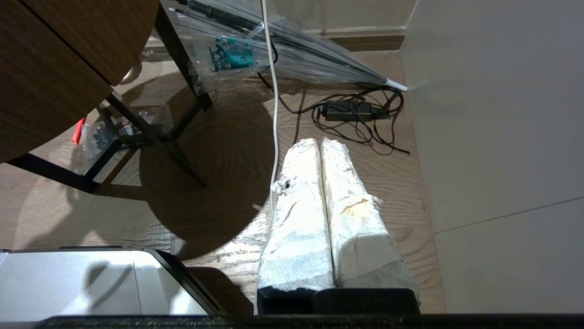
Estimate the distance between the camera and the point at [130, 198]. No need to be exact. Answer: 71 centimeters
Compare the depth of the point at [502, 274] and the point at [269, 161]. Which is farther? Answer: the point at [269, 161]
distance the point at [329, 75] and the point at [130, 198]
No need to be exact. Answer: 59 centimeters
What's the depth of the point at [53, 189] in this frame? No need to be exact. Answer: 71 centimeters
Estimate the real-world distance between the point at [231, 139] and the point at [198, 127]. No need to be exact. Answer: 10 centimeters
